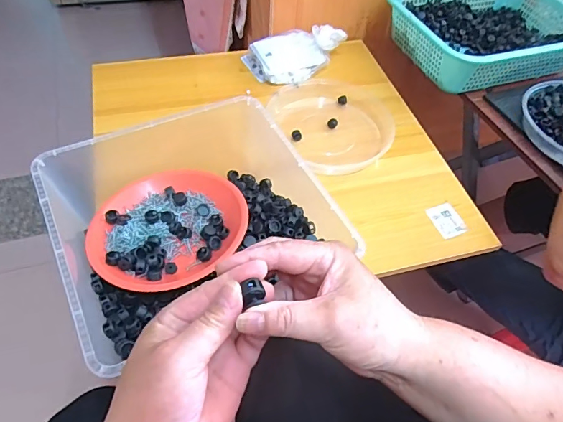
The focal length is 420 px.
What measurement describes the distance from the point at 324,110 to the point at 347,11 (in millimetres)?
372

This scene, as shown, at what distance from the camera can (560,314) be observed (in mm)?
728

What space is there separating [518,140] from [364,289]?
685 millimetres

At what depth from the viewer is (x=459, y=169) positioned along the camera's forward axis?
106.4 centimetres

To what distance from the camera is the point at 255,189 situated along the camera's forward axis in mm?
639

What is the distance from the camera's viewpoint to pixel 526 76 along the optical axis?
93.4 centimetres

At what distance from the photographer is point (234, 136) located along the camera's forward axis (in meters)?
0.693

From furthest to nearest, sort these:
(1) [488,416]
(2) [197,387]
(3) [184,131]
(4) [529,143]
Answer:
(4) [529,143]
(3) [184,131]
(1) [488,416]
(2) [197,387]

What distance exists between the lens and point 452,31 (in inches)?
41.62

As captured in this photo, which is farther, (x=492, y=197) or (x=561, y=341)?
(x=492, y=197)

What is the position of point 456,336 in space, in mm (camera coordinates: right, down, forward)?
(116, 83, 276)

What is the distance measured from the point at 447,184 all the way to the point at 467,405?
1.765 feet

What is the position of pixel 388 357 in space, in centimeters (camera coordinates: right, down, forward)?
(6.6, 9.1, 25.8)

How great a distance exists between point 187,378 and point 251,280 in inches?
2.69

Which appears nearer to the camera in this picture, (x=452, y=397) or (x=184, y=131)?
(x=452, y=397)

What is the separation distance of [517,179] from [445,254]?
64.6 centimetres

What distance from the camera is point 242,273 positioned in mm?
270

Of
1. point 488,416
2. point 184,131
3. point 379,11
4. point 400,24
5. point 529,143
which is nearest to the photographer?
point 488,416

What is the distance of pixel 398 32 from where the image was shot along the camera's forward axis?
99.1 centimetres

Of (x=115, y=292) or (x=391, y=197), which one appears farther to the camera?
(x=391, y=197)

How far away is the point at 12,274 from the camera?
1223 mm

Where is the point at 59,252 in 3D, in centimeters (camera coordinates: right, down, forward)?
(-23.4, 4.4, 45.1)

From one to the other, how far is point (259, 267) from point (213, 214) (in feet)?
0.999
